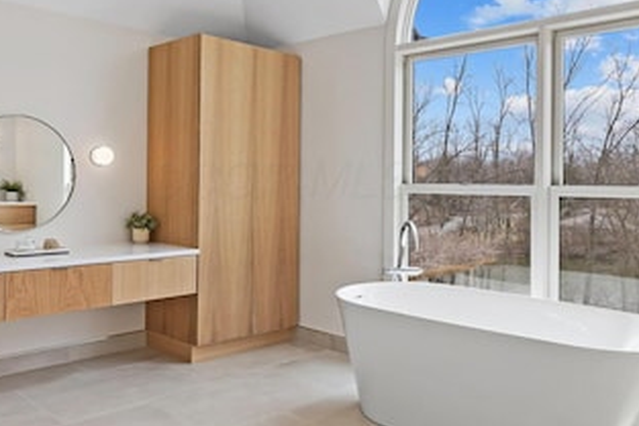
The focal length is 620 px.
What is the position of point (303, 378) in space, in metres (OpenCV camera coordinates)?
(-0.11, 0.97, 3.75)

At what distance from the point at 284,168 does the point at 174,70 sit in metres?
1.04

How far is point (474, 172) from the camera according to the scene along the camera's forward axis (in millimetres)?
3841

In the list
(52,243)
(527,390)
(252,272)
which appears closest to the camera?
(527,390)

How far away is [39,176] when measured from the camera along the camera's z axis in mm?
3735

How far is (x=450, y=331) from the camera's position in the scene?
2.73 meters

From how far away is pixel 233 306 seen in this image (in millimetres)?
4150

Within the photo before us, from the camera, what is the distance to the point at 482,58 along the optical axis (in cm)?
379

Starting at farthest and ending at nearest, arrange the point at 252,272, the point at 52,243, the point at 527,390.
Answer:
the point at 252,272 > the point at 52,243 > the point at 527,390

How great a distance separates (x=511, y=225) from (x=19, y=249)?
9.20 feet

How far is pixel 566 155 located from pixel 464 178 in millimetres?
630

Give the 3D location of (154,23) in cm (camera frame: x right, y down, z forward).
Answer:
(-116, -133, 419)

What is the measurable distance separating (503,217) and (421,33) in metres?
1.28

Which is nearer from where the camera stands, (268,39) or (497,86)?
(497,86)

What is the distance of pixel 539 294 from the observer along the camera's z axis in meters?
3.48

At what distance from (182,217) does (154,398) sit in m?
1.21

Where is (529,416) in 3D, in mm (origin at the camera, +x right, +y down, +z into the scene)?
(824, 801, 2570)

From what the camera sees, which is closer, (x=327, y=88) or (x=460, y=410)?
(x=460, y=410)

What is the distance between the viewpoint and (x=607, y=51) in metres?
3.30

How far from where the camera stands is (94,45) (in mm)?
3942

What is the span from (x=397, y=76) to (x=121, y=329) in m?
2.52

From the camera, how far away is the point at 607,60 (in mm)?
3298

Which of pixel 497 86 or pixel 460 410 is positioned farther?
pixel 497 86
